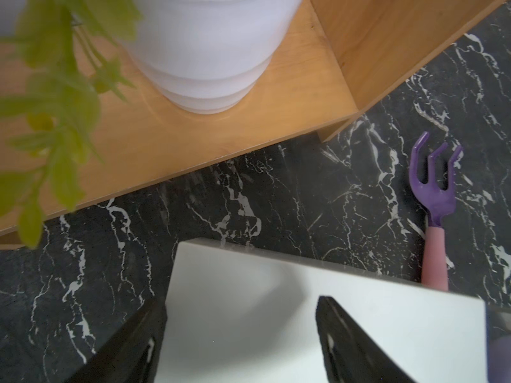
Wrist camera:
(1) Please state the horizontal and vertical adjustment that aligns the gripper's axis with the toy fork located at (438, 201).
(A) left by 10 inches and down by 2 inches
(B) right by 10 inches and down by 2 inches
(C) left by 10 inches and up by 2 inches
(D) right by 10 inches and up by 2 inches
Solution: B
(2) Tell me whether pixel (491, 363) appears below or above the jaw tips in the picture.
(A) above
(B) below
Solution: B
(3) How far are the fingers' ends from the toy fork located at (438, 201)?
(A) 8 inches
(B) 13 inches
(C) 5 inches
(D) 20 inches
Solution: B
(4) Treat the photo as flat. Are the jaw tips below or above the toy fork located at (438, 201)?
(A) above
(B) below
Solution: B
